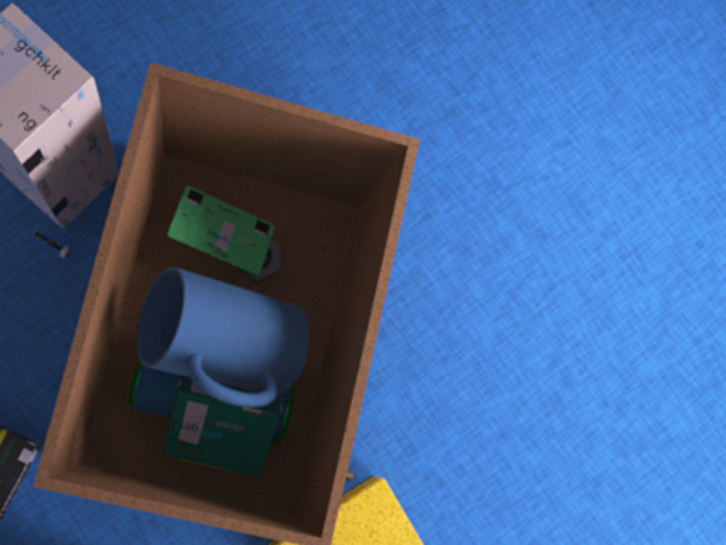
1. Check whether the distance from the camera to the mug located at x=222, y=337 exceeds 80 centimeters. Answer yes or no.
no
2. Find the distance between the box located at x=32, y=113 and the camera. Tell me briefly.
I'd estimate 49.2 centimeters.
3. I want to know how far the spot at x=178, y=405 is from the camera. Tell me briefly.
60.9 centimeters or so.
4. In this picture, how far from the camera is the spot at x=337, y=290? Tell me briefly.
72.2 centimeters or so.
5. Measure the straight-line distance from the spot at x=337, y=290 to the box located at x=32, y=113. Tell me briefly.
Somewhere around 31.9 centimeters.
